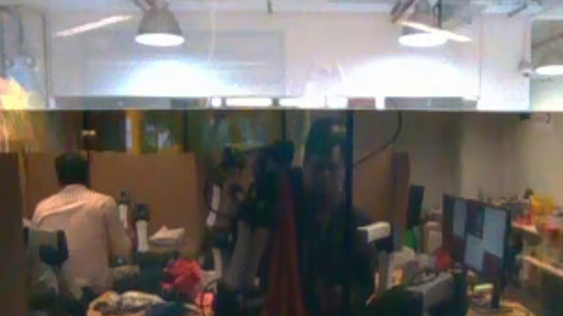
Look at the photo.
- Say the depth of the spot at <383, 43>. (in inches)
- 26.5in from the camera.
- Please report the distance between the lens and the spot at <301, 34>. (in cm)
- 67.5cm.
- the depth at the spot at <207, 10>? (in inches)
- Roughly 26.7in.
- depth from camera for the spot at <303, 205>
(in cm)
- About 66.9cm.
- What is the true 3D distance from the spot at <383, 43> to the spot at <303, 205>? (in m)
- About 0.199m, straight-line.
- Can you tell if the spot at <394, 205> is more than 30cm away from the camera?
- yes
